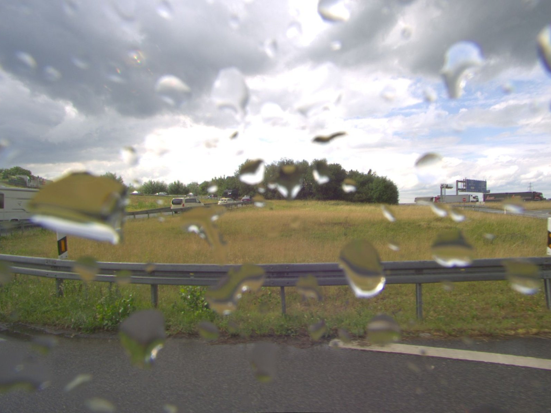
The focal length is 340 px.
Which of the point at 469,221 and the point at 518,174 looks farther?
the point at 469,221

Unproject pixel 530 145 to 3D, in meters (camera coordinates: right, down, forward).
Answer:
(4.91, -1.13, 6.29)

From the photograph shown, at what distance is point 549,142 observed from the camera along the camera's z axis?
6056mm

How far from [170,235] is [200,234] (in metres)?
2.07

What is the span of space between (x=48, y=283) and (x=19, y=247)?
8681mm

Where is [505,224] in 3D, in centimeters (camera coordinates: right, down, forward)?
(1751, 134, 2487)

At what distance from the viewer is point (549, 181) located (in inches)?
243

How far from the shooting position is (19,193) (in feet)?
77.9

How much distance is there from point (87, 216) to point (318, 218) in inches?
742

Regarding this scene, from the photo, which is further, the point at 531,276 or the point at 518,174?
the point at 518,174

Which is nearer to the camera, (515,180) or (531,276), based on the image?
(531,276)

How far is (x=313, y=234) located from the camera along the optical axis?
24399 millimetres

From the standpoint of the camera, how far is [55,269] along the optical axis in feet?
19.1

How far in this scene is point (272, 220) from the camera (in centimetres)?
3111

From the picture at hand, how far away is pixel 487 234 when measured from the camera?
20945mm

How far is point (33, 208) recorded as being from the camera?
81.5 feet

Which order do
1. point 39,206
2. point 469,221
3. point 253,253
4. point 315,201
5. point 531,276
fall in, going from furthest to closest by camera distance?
point 315,201, point 469,221, point 39,206, point 253,253, point 531,276

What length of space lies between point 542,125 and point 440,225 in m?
21.5

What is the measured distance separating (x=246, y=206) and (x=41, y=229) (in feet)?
113

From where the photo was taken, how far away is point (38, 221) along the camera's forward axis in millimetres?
21182

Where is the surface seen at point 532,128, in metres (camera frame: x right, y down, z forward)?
(4.83, -1.40, 6.11)

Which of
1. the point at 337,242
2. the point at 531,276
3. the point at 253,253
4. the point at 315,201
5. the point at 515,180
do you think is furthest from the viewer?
the point at 315,201

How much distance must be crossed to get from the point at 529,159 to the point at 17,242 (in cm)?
1952
